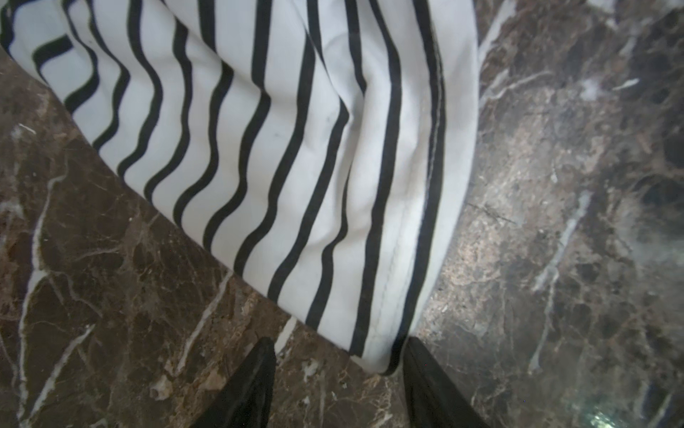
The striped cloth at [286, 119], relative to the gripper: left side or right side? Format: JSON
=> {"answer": "left"}
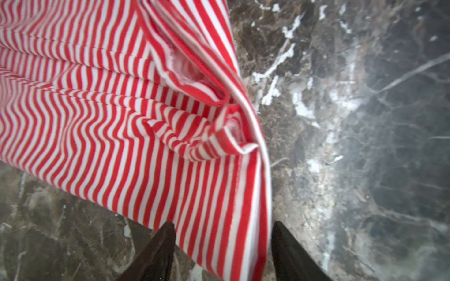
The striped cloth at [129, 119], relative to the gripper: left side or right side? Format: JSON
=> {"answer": "left"}
